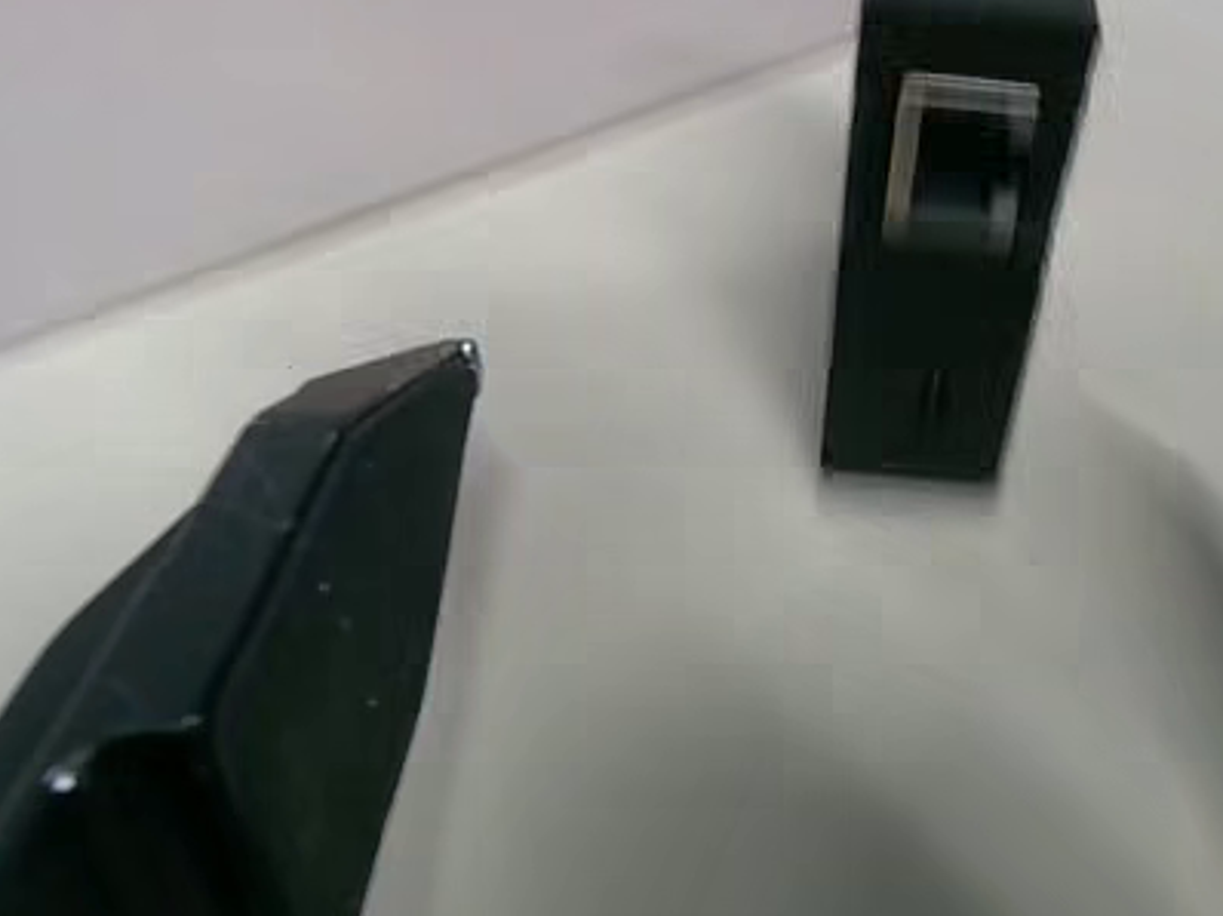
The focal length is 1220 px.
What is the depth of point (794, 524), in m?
0.124
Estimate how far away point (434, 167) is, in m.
0.180
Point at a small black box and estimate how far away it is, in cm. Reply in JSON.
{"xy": [978, 29], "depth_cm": 9.6}
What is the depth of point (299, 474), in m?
0.072
